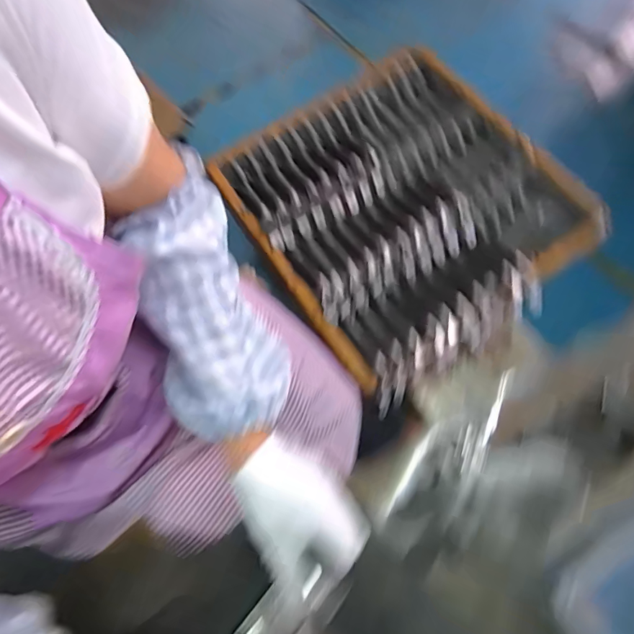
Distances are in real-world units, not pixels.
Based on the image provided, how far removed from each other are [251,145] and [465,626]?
0.823 meters

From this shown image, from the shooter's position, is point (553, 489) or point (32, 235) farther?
point (553, 489)

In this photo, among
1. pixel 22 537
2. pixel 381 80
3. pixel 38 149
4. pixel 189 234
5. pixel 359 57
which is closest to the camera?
pixel 38 149

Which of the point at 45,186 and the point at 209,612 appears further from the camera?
the point at 209,612

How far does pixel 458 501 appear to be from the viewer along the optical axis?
1.213ft

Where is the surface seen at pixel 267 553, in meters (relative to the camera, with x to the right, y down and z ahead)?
(-0.038, 0.182, 0.333)

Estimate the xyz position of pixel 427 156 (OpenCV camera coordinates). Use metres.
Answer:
(0.227, -0.330, 0.889)

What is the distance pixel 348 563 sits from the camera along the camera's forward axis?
1.114 ft

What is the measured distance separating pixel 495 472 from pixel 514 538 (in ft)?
0.176

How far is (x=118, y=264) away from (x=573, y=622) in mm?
413

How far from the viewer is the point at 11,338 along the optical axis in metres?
0.222

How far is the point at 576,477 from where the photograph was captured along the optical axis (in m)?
0.345

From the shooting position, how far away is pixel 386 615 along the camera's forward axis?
0.397 m

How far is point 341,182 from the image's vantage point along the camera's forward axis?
81.2 centimetres

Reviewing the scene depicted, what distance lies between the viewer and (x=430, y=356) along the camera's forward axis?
0.684 m

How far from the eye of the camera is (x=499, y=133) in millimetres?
865

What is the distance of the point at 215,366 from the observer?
0.360 meters

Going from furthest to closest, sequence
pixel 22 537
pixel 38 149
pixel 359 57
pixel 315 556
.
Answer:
1. pixel 359 57
2. pixel 22 537
3. pixel 315 556
4. pixel 38 149

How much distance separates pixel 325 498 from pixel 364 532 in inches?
1.68

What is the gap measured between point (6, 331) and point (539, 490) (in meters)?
0.388

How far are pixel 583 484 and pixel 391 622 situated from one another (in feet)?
0.692

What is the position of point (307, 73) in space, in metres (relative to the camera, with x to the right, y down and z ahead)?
(-0.038, -1.013, 1.802)

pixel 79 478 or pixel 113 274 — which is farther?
pixel 79 478
